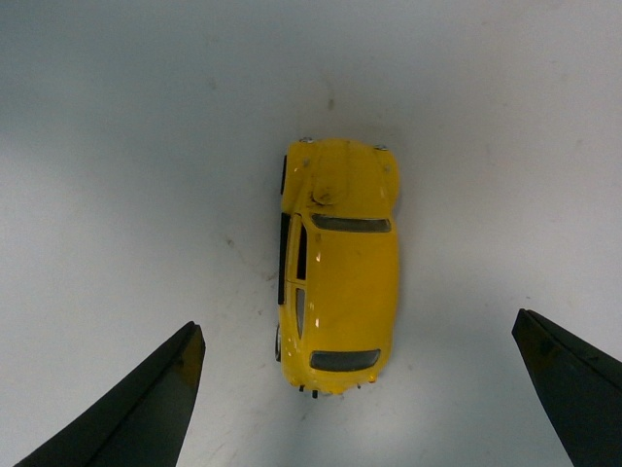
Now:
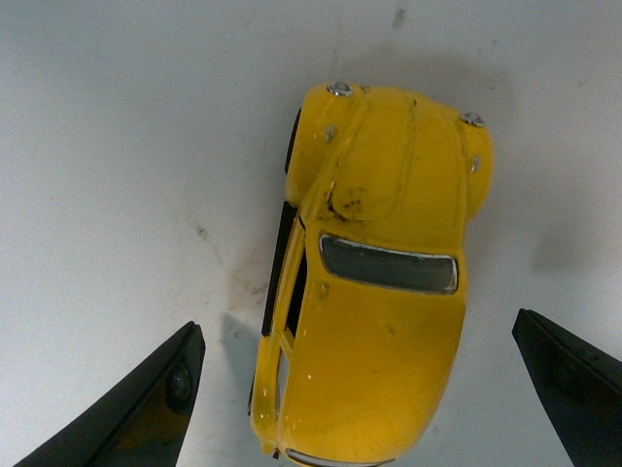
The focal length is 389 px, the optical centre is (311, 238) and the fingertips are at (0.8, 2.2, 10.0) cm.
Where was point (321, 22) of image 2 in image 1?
[288, 111]
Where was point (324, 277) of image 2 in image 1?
[317, 231]
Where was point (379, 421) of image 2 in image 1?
[363, 315]
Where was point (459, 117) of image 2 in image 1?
[373, 147]
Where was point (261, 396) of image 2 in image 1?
[287, 342]
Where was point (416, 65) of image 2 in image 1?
[344, 126]
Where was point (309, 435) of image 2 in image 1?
[324, 331]
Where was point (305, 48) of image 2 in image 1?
[279, 124]
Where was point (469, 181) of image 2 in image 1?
[386, 179]
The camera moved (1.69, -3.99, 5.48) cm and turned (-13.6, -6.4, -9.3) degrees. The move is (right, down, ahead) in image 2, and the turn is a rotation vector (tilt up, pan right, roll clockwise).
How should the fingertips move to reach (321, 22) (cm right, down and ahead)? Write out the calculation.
Same point in image 1: (288, 111)
Lens distortion: small
Corrected for the turn = (288, 111) rotated by (13.6, 6.4, 9.3) degrees = (363, -1)
Parallax in x = 363 - 321 = 42 px
Pixels from centre = 363 - 311 = 52 px
Depth = (focal length · move right - pixels from centre · move ahead) / parallax = (389 · 1.69 - 52 · 5.48) / 42 = (657.41 - 284.96) / 42 = 372.45 / 42 = 8.9 cm
Right of the camera = (x - centre x) · depth / focal length = (321 - 311) · 8.9 / 389 = 0.2 cm
Down from the camera = (y - centre y) · depth / focal length = (22 - 238) · 8.9 / 389 = -4.9 cm
From the fingertips = (right, down, depth) - fingertips = (0.2, -4.9, 8.9) - (0.8, 2.2, 10.0) = (-0.6, -7.1, -1.1) cm
Is that point where the fingertips would close? no
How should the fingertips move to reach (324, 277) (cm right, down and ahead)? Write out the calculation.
Same point in image 1: (317, 231)
Lens distortion: small
Corrected for the turn = (317, 231) rotated by (13.6, 6.4, 9.3) degrees = (370, 141)
Parallax in y = 141 - 277 = -136 px
Pixels from centre = 141 - 238 = -97 px
Depth = (focal length · move down - pixels from centre · move ahead) / parallax = (389 · (-3.99) - (-97) · 5.48) / (-136) = (-1552.11 - (-531.56)) / (-136) = -1020.55 / (-136) = 7.5 cm
Right of the camera = (x - centre x) · depth / focal length = (324 - 311) · 7.5 / 389 = 0.3 cm
Down from the camera = (y - centre y) · depth / focal length = (277 - 238) · 7.5 / 389 = 0.8 cm
From the fingertips = (right, down, depth) - fingertips = (0.3, 0.8, 7.5) - (0.8, 2.2, 10.0) = (-0.5, -1.4, -2.5) cm
Is that point where the fingertips would close? no
